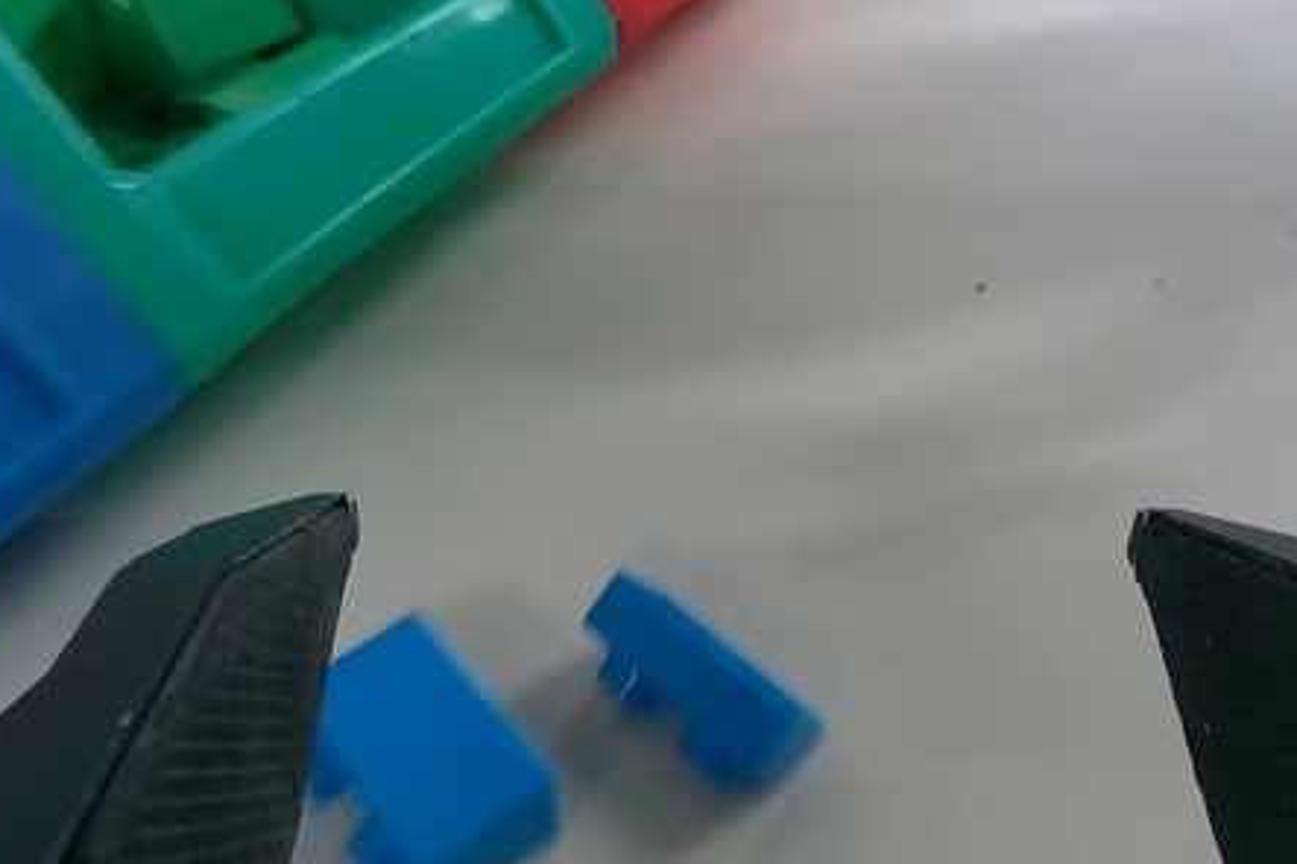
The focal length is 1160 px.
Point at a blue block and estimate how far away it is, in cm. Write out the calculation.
Pixel: (748, 730)
Opposite edges: (591, 611), (788, 768)
Apparent span = sqrt((788 - 591)**2 + (768 - 611)**2) = 252 px
Real span ~ 3.2 cm
Depth = focal length * real span / apparent span = 1160 * 3.2 / 252 = 14.7 cm
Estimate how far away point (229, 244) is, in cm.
17.1
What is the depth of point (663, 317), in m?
0.213
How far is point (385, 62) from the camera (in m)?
0.194
